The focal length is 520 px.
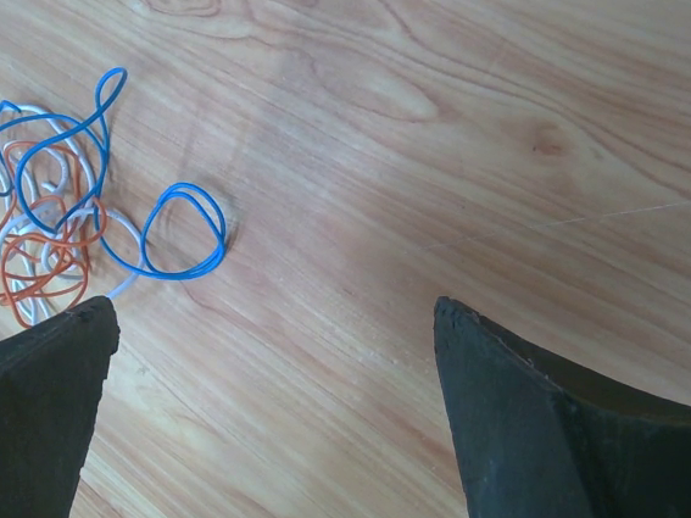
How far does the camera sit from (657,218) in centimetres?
14.2

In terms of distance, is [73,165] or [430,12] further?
[73,165]

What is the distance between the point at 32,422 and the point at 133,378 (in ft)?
0.565

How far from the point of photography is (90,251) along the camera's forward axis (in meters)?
0.244

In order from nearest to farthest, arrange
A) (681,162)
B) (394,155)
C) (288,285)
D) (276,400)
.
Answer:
(681,162) → (394,155) → (288,285) → (276,400)

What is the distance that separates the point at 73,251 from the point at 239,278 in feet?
0.324

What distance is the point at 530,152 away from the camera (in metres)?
0.149

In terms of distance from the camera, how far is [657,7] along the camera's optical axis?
128 mm

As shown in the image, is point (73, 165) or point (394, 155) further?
point (73, 165)

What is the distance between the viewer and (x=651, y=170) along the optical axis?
0.139 metres

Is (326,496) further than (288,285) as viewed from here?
Yes

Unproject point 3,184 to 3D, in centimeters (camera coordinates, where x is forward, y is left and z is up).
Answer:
(25.6, 18.0, 3.9)

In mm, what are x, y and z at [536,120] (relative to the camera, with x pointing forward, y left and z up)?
(146, -51, 38)

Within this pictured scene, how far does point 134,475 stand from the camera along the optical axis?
0.941 ft

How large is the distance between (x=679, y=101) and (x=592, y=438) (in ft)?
0.322

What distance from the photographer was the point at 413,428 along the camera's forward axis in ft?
0.641

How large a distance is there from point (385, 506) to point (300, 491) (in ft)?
0.134

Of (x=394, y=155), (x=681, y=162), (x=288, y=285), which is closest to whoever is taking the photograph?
(x=681, y=162)

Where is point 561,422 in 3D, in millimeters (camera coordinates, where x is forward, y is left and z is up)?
(80, -31, -24)

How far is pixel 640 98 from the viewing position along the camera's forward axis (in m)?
0.135

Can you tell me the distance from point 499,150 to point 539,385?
83mm

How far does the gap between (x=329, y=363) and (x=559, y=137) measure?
0.112 meters

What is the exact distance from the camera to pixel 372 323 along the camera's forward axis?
18.9cm
